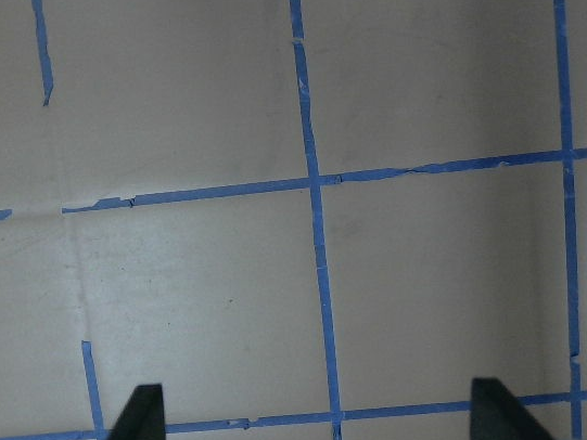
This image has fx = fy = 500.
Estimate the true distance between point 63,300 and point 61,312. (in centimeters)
1.3 centimeters
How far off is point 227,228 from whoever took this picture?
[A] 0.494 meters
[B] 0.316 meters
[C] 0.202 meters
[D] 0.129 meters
[A]
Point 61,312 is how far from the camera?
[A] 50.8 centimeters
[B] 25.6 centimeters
[A]
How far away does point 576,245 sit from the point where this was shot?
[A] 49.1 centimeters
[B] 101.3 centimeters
[A]
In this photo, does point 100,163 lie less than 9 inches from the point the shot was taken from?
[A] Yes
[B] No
[B]
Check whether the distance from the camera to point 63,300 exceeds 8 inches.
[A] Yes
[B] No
[A]
